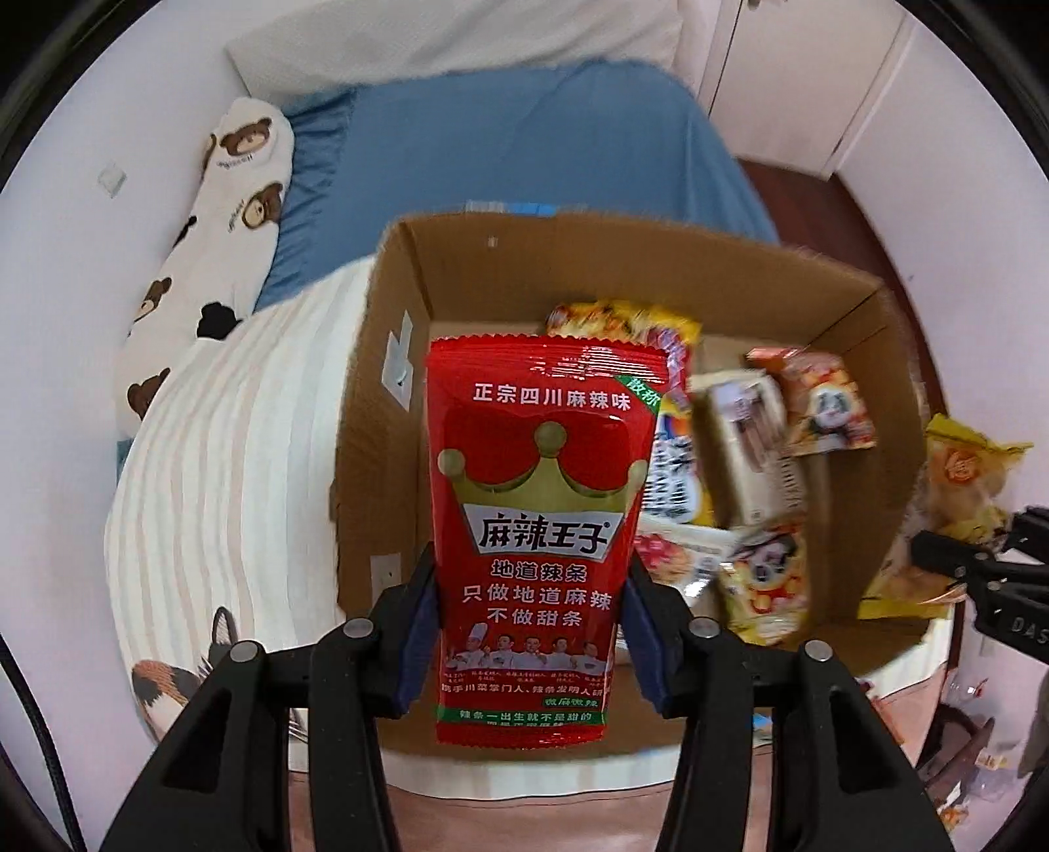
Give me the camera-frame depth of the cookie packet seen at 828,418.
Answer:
21.0 cm
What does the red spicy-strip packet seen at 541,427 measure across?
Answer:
4.9 cm
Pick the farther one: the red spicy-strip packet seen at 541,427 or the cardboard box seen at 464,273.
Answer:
the cardboard box
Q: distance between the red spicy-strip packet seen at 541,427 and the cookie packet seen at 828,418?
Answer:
23.0 cm
